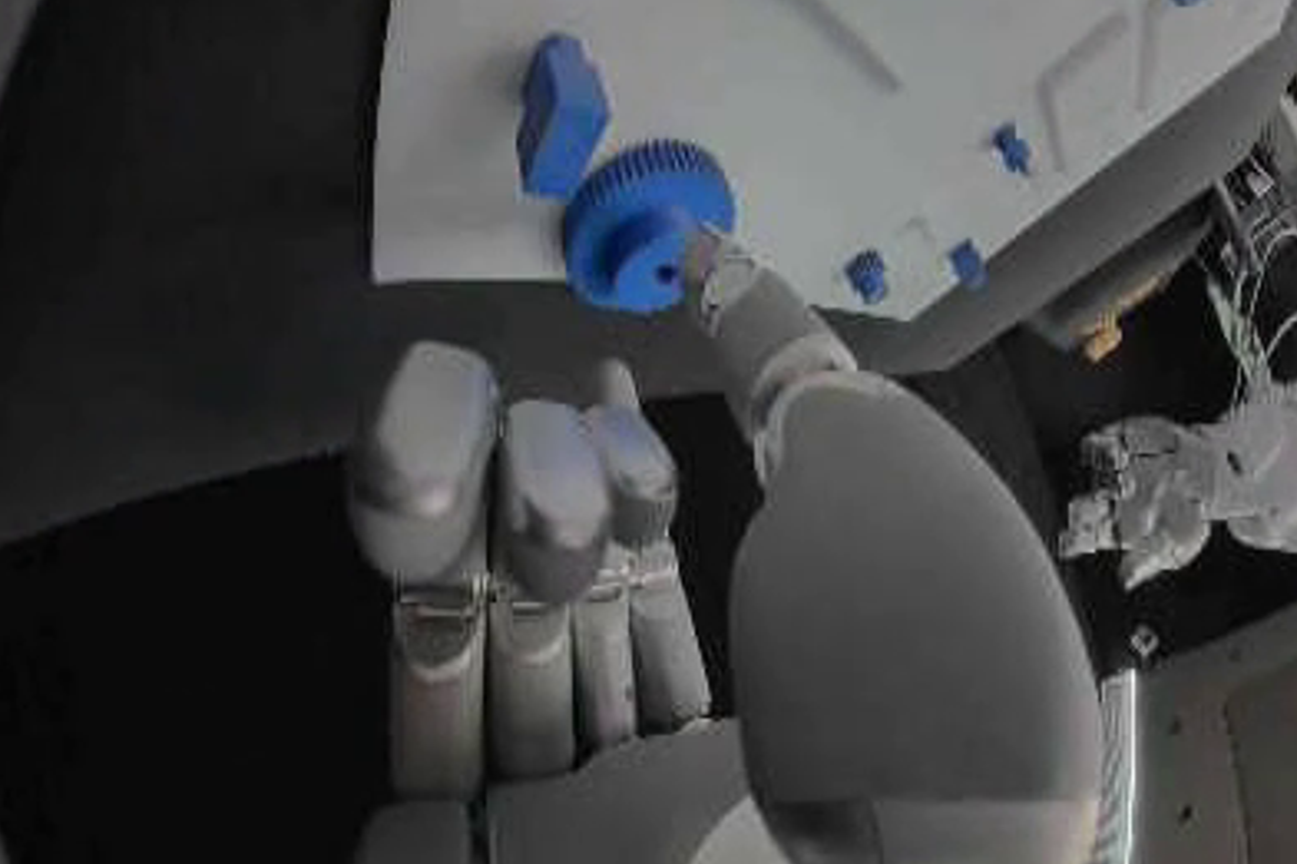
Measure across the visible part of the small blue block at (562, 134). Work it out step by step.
Physical span ~ 3.2 cm
Opposite edges: (556, 203), (571, 38)
Span in pixels = sqrt((571 - 556)**2 + (203 - 38)**2) = 166 px
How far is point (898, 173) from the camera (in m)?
0.17
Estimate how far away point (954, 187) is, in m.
0.20
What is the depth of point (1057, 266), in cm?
42.7
